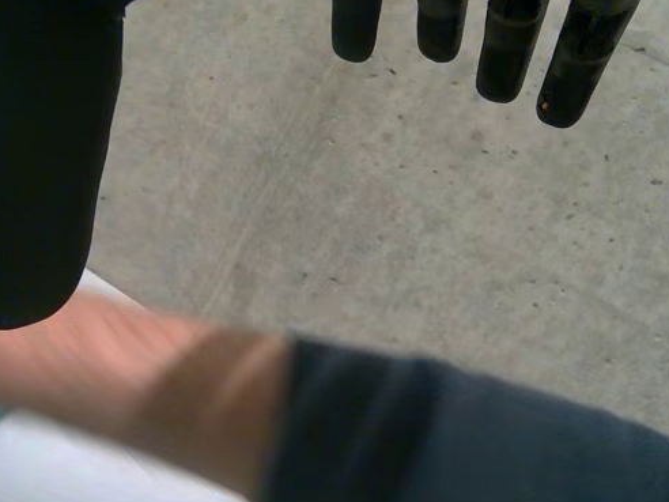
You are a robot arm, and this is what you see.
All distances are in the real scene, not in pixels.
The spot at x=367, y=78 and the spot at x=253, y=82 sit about 15.0 centimeters from each other.
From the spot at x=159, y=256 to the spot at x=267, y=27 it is 33.4 centimeters.
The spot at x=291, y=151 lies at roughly 68.1 centimeters from the camera.
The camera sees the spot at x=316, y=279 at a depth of 68.1 centimeters.
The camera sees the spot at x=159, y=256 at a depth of 73.3 centimeters.
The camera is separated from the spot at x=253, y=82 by 68.9 centimeters.
